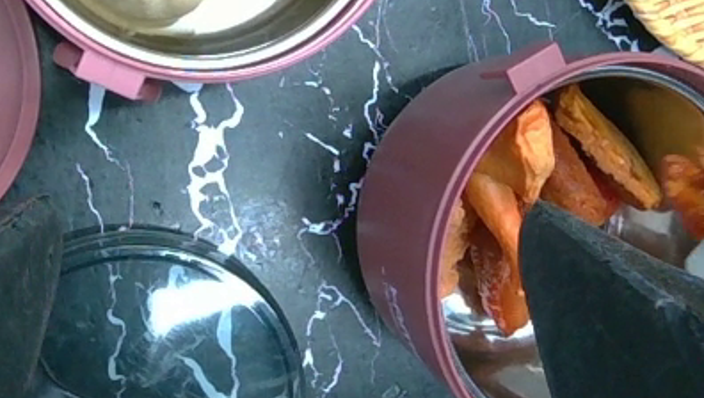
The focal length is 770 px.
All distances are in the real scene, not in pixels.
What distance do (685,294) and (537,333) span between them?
0.046 m

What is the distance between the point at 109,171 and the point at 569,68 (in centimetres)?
17.7

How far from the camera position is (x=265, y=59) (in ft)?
0.818

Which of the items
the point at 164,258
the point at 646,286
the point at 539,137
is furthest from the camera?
the point at 164,258

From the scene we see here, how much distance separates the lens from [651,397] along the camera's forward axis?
0.100 meters

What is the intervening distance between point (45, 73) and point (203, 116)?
2.51 inches

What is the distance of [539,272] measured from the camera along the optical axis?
0.466 feet

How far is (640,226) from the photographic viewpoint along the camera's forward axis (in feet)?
1.093

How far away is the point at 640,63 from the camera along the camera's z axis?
25.9 cm

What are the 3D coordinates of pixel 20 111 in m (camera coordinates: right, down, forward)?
(-0.125, -0.033, 0.279)

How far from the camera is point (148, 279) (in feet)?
1.027

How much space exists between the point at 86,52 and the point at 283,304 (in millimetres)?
149

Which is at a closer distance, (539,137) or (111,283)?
(539,137)

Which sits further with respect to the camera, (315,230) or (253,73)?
(315,230)

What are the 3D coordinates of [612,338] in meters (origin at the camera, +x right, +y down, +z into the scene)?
(0.036, 0.019, 0.111)

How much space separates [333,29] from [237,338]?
0.475ft

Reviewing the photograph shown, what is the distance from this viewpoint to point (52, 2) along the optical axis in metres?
0.228

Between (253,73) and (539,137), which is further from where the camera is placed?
(539,137)

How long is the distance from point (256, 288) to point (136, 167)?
0.072 meters

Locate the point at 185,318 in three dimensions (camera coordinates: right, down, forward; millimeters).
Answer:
(-69, 49, 321)

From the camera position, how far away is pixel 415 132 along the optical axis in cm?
28.9

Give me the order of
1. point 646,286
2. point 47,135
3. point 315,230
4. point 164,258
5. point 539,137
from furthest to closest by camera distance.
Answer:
point 315,230 > point 164,258 > point 47,135 > point 539,137 > point 646,286

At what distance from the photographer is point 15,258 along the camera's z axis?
0.406ft
